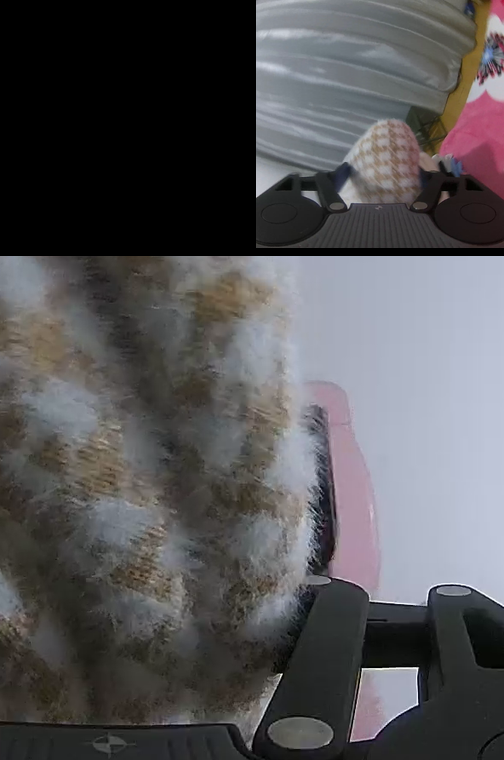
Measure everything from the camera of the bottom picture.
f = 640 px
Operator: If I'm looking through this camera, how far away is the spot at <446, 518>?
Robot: Roughly 171 centimetres.
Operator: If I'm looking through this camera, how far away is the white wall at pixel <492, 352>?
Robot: Roughly 167 centimetres.
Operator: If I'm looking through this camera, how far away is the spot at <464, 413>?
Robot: Roughly 168 centimetres.
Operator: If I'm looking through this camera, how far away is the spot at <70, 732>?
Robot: Roughly 6 centimetres.
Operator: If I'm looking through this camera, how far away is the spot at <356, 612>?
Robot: Roughly 10 centimetres.
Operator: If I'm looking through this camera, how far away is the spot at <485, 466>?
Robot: Roughly 170 centimetres.
